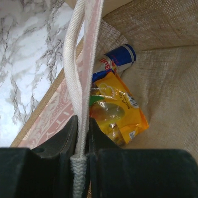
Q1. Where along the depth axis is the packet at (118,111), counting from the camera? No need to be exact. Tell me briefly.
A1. Somewhere near 30 cm.

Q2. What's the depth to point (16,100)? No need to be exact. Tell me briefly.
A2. I'd say 39 cm.

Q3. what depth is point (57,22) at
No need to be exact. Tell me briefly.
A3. 47 cm or so.

